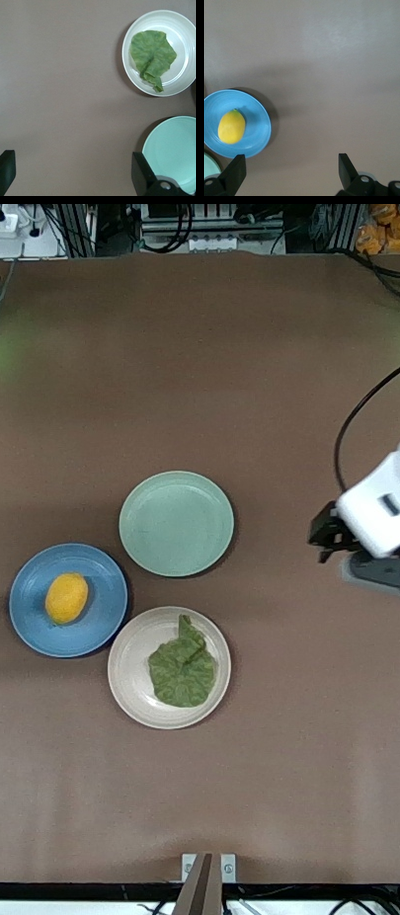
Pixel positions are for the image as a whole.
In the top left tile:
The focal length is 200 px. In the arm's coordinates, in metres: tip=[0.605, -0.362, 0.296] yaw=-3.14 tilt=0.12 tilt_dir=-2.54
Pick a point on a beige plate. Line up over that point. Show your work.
Beige plate: pixel (186, 43)
Where the gripper would land: (69, 110)
Gap right in the picture ~ 0.281 m
Gap up in the picture ~ 0.156 m
Picture right, in the arm's axes = (cos(yaw), sin(yaw)) = (cos(-3.14), sin(-3.14)) = (-1.000, -0.002)
Picture up, in the arm's axes = (-sin(yaw), cos(yaw)) = (0.002, -1.000)
Move = gap right * picture right + gap up * picture up = 0.281 * (-1.000, -0.002) + 0.156 * (0.002, -1.000) = (-0.281, -0.157) m
Target = tip + move = (0.605, -0.362) + (-0.281, -0.157) = (0.324, -0.519) m
Length of the move = sqrt((-0.281)**2 + (-0.157)**2) = 0.322 m
Already lined up (within 0.02 m)? 0.322 >= 0.02, so no
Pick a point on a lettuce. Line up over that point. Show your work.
Lettuce: pixel (151, 55)
Where the gripper would land: (69, 110)
Gap right in the picture ~ 0.192 m
Gap up in the picture ~ 0.125 m
Picture right, in the arm's axes = (cos(yaw), sin(yaw)) = (cos(-3.14), sin(-3.14)) = (-1.000, -0.002)
Picture up, in the arm's axes = (-sin(yaw), cos(yaw)) = (0.002, -1.000)
Move = gap right * picture right + gap up * picture up = 0.192 * (-1.000, -0.002) + 0.125 * (0.002, -1.000) = (-0.192, -0.125) m
Target = tip + move = (0.605, -0.362) + (-0.192, -0.125) = (0.413, -0.487) m
Length of the move = sqrt((-0.192)**2 + (-0.125)**2) = 0.229 m
Already lined up (within 0.02 m)? 0.229 >= 0.02, so no
